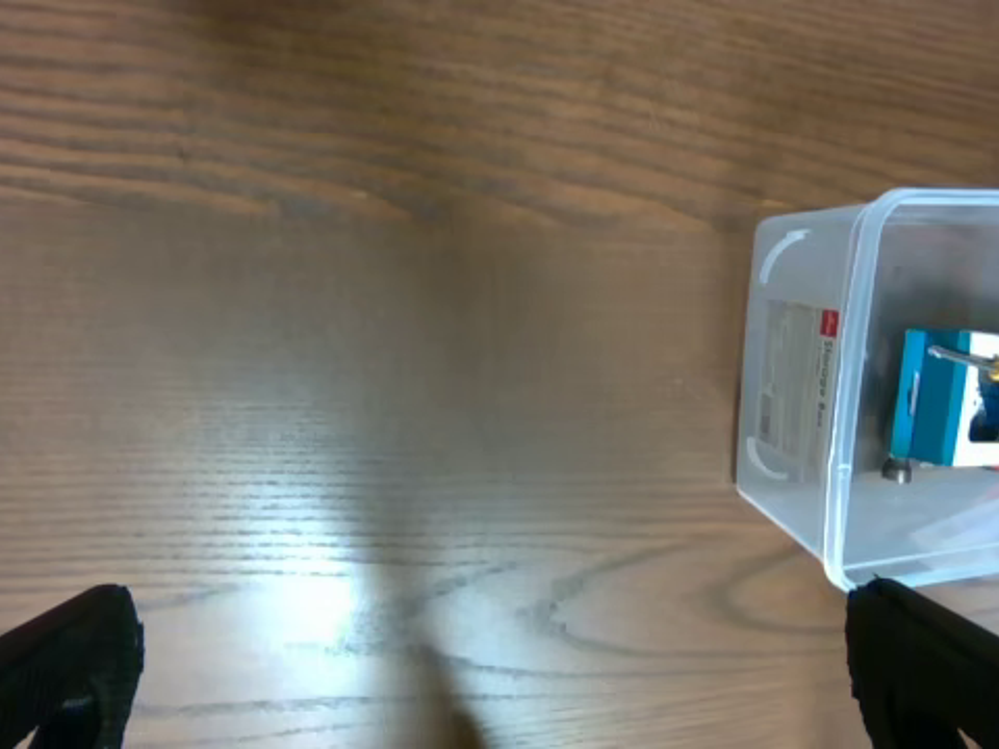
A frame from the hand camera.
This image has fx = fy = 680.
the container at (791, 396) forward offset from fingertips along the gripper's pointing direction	231mm
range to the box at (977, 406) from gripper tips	381mm
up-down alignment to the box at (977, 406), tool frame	down by 109mm
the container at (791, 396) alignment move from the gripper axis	right by 137mm / down by 87mm
